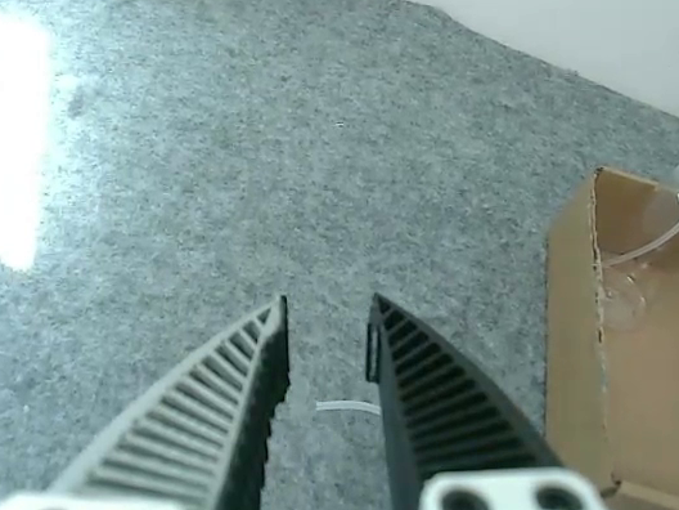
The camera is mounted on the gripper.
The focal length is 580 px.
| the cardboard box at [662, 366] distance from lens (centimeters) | 30.6 |
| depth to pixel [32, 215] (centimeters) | 27.8 |
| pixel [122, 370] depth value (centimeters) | 25.0 |
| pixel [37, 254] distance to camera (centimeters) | 26.9 |
